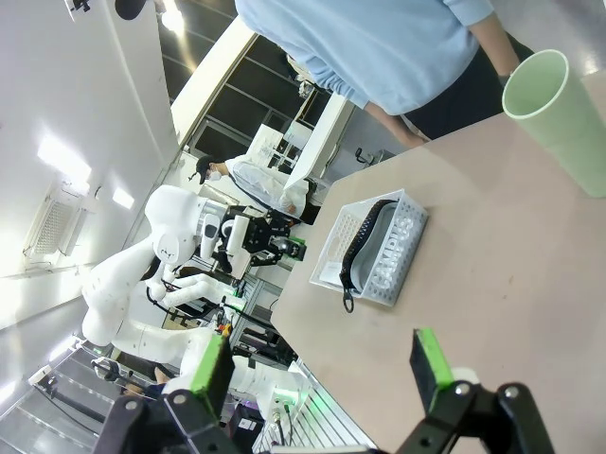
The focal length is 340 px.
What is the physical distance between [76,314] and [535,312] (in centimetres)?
522.5

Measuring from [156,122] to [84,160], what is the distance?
1725mm

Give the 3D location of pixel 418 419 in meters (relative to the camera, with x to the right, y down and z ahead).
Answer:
(0.156, 0.250, 0.396)

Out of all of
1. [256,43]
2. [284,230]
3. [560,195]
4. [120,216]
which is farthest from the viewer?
[256,43]

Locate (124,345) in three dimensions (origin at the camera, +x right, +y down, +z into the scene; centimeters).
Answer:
(-51.6, 31.8, 85.0)

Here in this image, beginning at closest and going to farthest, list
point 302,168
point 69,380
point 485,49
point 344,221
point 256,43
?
1. point 485,49
2. point 344,221
3. point 302,168
4. point 69,380
5. point 256,43

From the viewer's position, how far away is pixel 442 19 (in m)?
0.53

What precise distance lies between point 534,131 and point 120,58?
11.513ft

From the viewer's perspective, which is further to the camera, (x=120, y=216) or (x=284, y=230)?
(x=120, y=216)

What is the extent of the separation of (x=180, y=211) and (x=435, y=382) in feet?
2.18

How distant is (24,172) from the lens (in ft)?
6.55

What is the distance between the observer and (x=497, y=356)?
336mm

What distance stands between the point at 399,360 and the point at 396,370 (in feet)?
0.05

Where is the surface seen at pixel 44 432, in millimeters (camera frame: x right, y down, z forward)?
(-2581, 1972, 2258)

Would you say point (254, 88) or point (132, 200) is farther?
point (254, 88)

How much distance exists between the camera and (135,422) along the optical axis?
76mm

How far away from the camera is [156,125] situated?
4.48m

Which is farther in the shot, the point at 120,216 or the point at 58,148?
the point at 120,216

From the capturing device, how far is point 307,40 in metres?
0.69

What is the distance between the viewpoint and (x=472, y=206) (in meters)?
0.50

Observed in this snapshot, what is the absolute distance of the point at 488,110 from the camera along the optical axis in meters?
0.66

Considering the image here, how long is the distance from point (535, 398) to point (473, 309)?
162 mm

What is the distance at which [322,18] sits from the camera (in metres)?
0.61
